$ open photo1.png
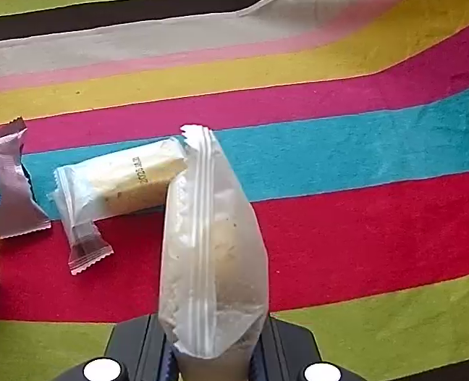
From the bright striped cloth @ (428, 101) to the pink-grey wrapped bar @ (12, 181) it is 11 inches.
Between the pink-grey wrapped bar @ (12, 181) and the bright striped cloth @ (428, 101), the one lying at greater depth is the bright striped cloth.
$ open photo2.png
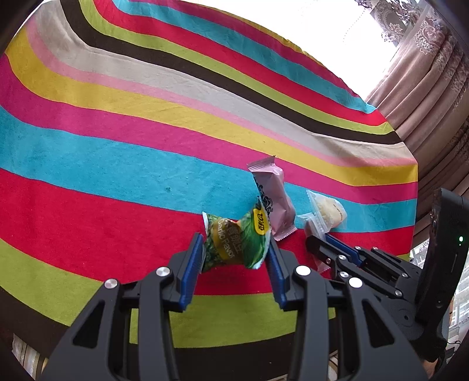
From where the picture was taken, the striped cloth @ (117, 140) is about 6 inches away.
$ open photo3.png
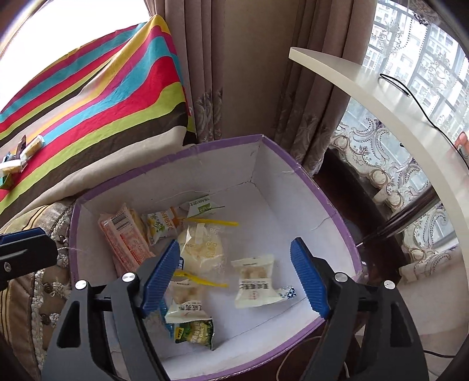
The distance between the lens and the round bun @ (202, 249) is 9 inches.
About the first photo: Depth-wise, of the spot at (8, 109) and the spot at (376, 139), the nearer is the spot at (376, 139).
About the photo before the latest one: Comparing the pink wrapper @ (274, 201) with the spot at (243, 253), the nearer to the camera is the spot at (243, 253).
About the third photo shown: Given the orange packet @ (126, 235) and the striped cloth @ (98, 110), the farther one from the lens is the striped cloth.
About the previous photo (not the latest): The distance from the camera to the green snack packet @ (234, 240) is 4 inches.
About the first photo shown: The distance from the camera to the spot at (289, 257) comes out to 9 inches.
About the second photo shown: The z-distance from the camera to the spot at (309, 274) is 3 inches.
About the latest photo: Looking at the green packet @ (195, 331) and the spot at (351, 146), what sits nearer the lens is the green packet @ (195, 331).
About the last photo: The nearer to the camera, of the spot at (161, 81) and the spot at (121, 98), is the spot at (161, 81).
